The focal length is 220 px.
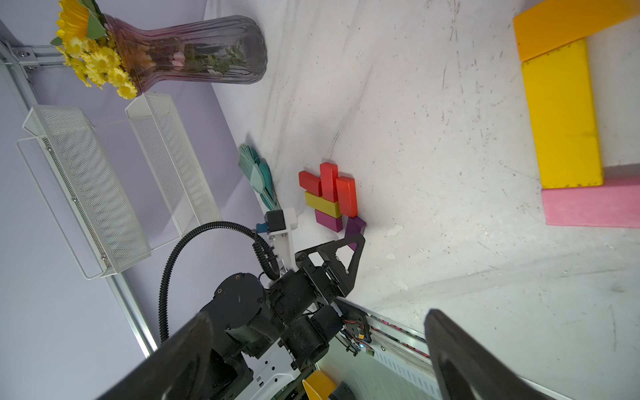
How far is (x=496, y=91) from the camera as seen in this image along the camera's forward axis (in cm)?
18.7

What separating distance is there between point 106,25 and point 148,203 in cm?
44.2

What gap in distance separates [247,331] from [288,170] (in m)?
0.327

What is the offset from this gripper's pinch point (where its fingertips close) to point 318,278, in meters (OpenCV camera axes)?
(0.003, 0.054, 0.212)

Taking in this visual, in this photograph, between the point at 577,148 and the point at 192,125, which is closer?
the point at 577,148

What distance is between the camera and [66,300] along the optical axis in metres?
0.532

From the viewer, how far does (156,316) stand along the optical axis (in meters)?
0.632

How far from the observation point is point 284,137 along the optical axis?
46.5 centimetres

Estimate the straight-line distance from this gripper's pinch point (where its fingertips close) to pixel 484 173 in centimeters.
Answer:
21.2

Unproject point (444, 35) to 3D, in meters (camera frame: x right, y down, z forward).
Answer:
(0.115, -0.134, 0.200)

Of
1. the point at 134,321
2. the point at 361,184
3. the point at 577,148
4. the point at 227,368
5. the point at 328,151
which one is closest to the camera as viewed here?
the point at 577,148

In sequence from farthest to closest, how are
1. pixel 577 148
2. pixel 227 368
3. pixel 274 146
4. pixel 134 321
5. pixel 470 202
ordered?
pixel 134 321 > pixel 274 146 > pixel 227 368 > pixel 470 202 > pixel 577 148

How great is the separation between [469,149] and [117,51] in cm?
41.8

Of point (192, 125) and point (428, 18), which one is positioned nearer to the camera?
point (428, 18)

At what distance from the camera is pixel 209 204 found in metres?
0.574

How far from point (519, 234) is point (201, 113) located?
0.770 m

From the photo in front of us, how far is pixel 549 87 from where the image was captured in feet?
0.505

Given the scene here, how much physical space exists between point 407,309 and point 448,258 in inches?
5.28

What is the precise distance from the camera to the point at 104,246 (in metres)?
0.471

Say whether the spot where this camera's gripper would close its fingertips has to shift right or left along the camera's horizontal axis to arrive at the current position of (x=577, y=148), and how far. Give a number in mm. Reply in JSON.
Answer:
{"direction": "right", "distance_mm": 179}

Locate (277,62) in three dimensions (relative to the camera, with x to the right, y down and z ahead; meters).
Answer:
(-0.067, -0.219, 0.396)

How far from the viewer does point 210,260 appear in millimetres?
701

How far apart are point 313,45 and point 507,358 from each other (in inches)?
17.40

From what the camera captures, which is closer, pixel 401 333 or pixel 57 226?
pixel 401 333

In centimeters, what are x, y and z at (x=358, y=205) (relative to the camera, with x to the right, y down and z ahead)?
(6.9, 1.5, 36.6)

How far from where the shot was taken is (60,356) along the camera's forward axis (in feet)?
1.743

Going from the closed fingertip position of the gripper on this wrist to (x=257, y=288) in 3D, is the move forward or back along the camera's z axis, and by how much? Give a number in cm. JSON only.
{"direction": "forward", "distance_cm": 15.5}
